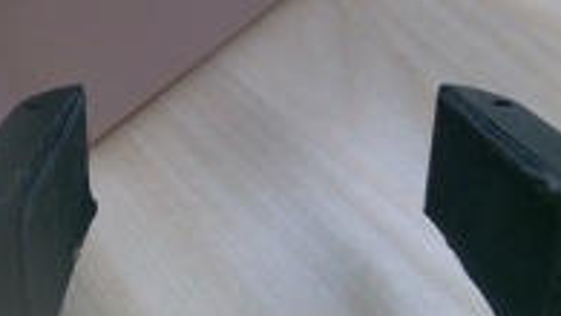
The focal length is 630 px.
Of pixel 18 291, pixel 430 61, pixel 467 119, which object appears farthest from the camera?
pixel 430 61

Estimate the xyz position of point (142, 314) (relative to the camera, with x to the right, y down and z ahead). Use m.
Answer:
(-0.032, 0.036, 0.146)

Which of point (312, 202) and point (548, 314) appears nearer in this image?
point (548, 314)

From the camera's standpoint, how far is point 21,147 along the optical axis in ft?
0.252

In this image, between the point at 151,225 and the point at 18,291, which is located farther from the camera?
the point at 151,225

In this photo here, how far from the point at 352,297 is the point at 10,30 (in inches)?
3.79

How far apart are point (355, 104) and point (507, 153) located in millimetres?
86

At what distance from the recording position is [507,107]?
95mm

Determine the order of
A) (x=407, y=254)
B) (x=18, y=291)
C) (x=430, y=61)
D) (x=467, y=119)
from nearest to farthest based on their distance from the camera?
(x=18, y=291), (x=467, y=119), (x=407, y=254), (x=430, y=61)

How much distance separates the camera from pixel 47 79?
11.4cm

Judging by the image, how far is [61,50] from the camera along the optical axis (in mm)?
109

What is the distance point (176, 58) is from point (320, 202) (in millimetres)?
52

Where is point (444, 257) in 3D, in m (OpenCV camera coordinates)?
(0.037, 0.022, 0.153)

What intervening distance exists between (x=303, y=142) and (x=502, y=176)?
0.270ft

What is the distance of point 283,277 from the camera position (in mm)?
150

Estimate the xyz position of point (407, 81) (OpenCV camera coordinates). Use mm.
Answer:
(33, -21, 172)

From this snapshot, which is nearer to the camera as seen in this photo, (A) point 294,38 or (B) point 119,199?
(B) point 119,199

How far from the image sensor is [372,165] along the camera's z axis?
0.162 metres

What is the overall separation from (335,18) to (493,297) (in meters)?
0.107

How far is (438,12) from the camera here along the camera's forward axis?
0.181m

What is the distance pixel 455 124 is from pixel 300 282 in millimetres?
66

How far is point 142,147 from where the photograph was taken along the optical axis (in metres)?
0.162

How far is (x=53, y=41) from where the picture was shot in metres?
0.104
